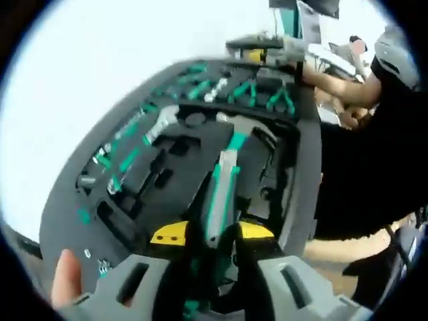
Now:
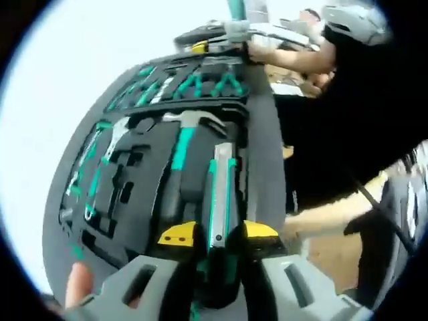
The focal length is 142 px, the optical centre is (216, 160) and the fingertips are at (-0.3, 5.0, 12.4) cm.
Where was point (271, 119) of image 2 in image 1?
[316, 144]
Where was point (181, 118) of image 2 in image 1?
[234, 121]
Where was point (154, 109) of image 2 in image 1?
[207, 106]
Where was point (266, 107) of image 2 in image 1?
[314, 132]
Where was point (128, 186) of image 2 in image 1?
[166, 173]
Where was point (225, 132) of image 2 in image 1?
[274, 146]
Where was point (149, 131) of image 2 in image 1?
[200, 126]
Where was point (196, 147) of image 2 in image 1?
[247, 154]
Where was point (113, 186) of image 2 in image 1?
[149, 169]
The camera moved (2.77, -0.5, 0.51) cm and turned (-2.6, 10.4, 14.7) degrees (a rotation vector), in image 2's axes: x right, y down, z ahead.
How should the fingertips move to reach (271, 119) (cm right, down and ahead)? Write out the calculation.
In image 1: (316, 144)
Lens distortion: too large to triangulate
Estimated depth ~ 20.8 cm
Right of the camera ~ 8.7 cm
Down from the camera ~ -6.5 cm
Offset = (right, down, depth) - fingertips = (8.7, -6.5, 20.8) - (-0.3, 5.0, 12.4) = (9.0, -11.5, 8.4) cm
Would closing now pinch that exact spot? no
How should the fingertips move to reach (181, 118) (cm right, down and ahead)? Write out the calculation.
In image 1: (234, 121)
Lens distortion: too large to triangulate
Estimated depth ~ 21.6 cm
Right of the camera ~ -5.6 cm
Down from the camera ~ -6.8 cm
Offset = (right, down, depth) - fingertips = (-5.6, -6.8, 21.6) - (-0.3, 5.0, 12.4) = (-5.3, -11.8, 9.2) cm
Would closing now pinch that exact spot? no
